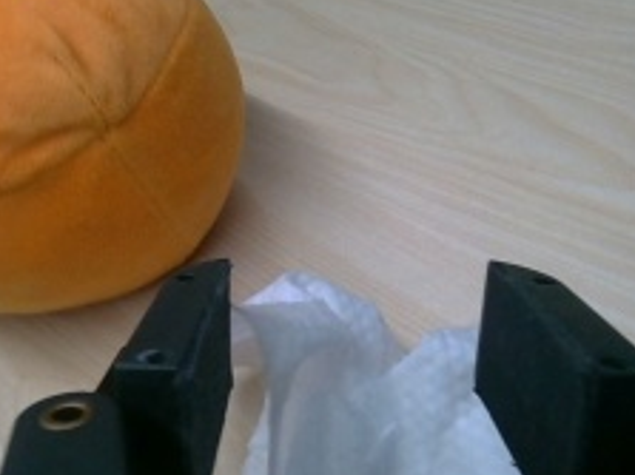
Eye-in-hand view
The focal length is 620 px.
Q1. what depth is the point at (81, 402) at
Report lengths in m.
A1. Around 0.065 m

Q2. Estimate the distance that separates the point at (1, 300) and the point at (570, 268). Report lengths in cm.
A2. Around 15.6 cm

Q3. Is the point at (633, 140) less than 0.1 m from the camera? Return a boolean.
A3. False

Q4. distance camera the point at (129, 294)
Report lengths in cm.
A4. Around 20.0 cm

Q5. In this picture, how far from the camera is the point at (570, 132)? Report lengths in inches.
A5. Around 8.2 in

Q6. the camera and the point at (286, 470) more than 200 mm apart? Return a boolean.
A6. False

